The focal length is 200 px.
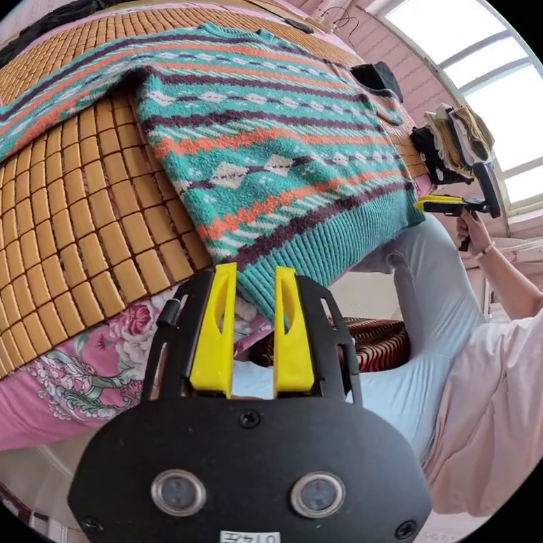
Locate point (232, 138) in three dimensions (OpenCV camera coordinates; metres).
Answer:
(-0.042, -0.152, 0.192)

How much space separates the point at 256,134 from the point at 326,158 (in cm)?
12.3

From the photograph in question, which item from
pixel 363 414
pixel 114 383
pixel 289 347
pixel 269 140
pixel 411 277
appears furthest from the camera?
pixel 411 277

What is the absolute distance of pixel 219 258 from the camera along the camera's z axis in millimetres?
172

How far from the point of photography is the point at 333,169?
26.7cm

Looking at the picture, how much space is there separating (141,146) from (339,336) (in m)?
0.243

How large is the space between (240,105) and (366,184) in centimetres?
24.0

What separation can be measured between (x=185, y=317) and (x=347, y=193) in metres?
0.276

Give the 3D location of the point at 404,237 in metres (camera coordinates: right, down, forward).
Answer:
(0.350, -0.086, 0.450)

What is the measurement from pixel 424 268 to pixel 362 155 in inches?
11.41

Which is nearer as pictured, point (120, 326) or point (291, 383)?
point (291, 383)

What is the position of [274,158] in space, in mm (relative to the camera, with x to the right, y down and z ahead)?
(5, -134, 213)

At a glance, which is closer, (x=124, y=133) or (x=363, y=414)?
(x=363, y=414)

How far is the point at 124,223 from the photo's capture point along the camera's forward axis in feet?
0.481

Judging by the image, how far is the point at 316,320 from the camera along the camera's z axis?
87mm

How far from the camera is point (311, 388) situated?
0.064 m

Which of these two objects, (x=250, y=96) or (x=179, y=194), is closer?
(x=179, y=194)

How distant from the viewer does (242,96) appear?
0.690 ft

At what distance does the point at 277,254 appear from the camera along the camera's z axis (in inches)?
8.02

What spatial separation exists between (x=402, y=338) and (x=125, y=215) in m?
0.536

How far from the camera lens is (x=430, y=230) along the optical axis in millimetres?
398

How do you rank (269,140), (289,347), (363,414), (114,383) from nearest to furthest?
1. (363,414)
2. (289,347)
3. (114,383)
4. (269,140)

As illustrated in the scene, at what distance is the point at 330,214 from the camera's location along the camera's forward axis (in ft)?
0.804
